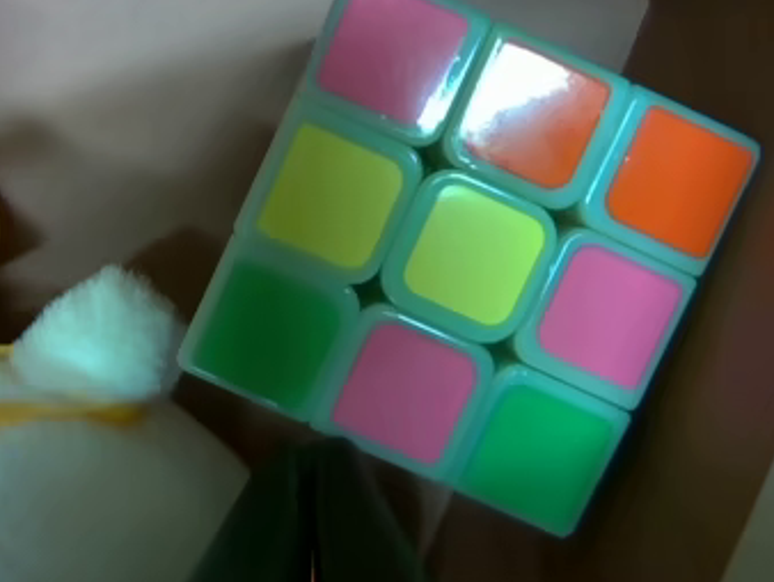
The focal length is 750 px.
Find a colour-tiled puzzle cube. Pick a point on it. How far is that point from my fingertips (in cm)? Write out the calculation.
Where the fingertips would meet: pixel (298, 481), depth ≈ 9.5 cm
Colour-tiled puzzle cube: pixel (493, 200), depth ≈ 9.2 cm
Forward = object depth − fingertip depth = 9.2 − 9.5 = -0.3 cm
Right of the fingertips ≈ 2.4 cm
Down from the fingertips ≈ -3.6 cm
Distance = √(forward² + right² + down²) = √((-0.3)² + 2.4² + (-3.6)²) = 4.3 cm
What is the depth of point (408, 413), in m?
0.09
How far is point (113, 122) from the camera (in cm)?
15.0
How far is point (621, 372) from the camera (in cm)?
9.2
